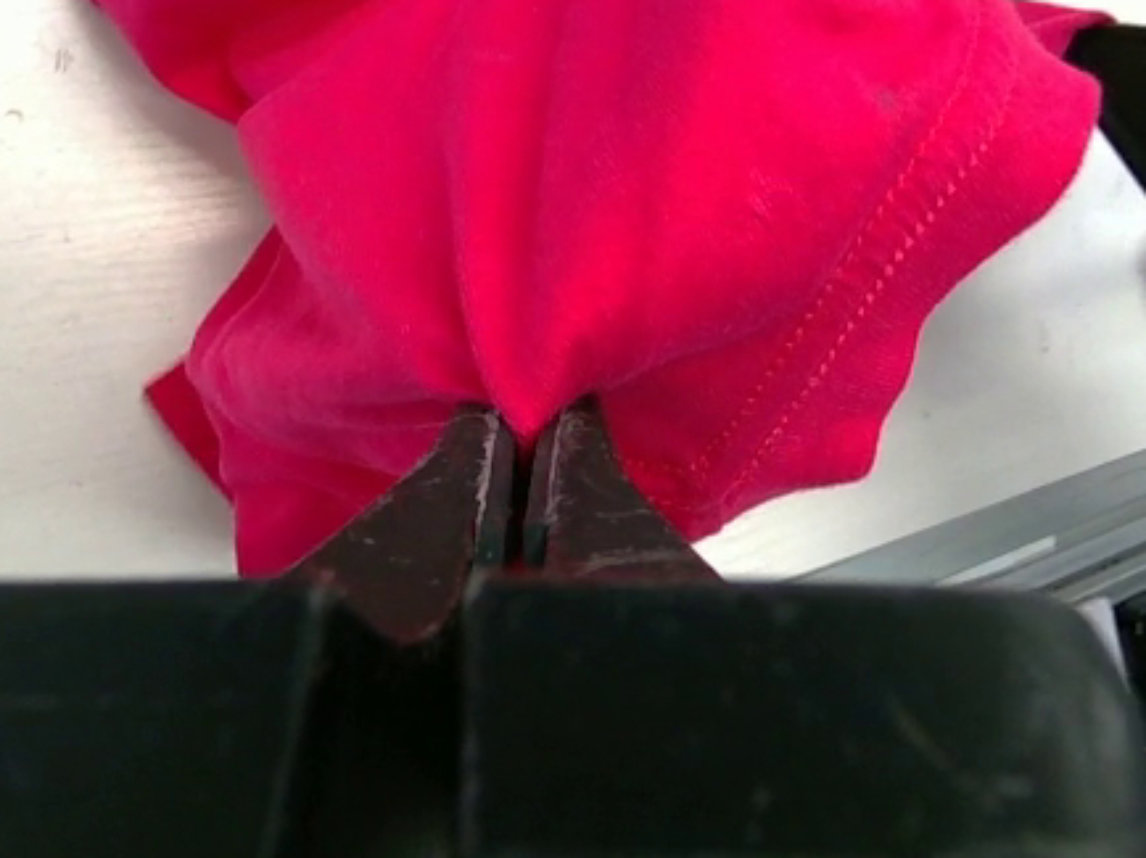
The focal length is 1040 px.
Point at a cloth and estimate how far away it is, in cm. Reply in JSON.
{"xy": [592, 125], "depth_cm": 13.8}
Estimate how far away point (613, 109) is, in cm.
13.8
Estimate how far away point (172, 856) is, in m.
0.031
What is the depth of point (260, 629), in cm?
3.8
